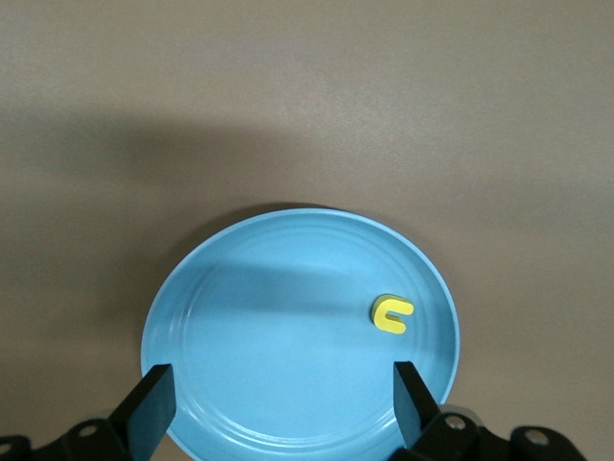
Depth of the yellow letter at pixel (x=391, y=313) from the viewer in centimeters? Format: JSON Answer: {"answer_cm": 24.5}
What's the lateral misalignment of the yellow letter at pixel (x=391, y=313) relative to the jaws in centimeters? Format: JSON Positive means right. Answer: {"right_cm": 6.6}
